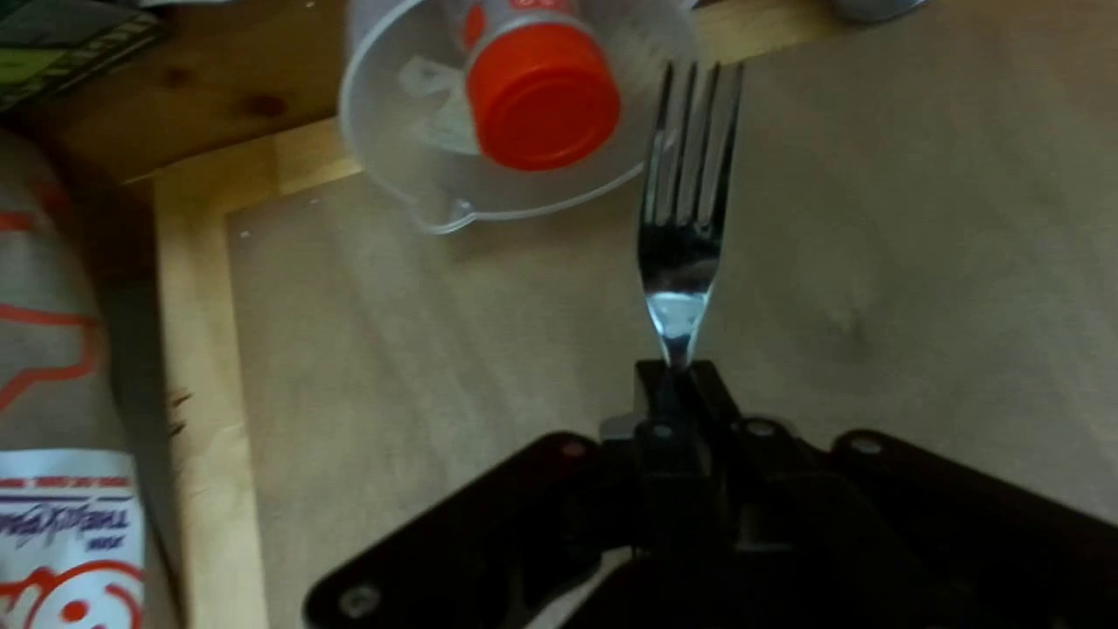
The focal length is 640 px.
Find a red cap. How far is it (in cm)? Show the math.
Position in the image: (543, 96)
Edge pixels: (473, 114), (611, 79)
Apparent size = √((611 − 473)² + (114 − 79)²) = 142 px
Physical size ≈ 4.9 cm
Distance from the camera = focal length × physical size / apparent size = 640 × 4.9 / 142 = 22.1 cm
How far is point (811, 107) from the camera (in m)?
0.33
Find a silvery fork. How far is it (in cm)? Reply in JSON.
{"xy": [680, 254], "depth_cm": 17.0}
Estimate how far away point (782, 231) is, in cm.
31.2
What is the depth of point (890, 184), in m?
0.31
